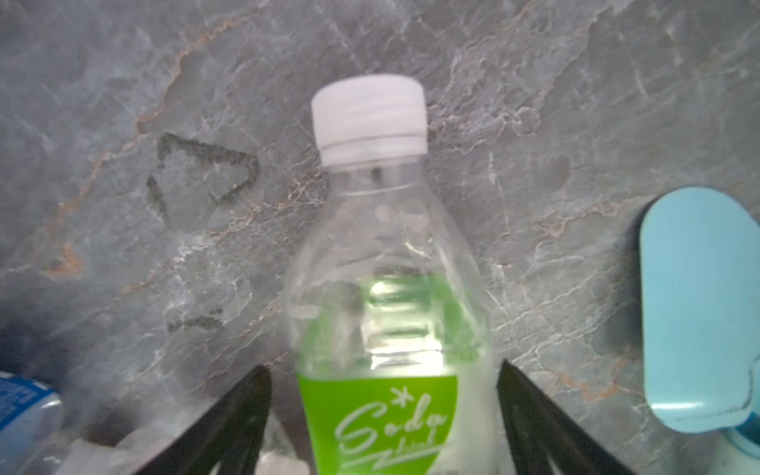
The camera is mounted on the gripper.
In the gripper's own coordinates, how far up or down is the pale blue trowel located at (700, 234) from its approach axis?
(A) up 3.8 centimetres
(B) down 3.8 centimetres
(A)
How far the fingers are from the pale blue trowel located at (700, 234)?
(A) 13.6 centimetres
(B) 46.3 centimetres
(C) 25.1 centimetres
(A)
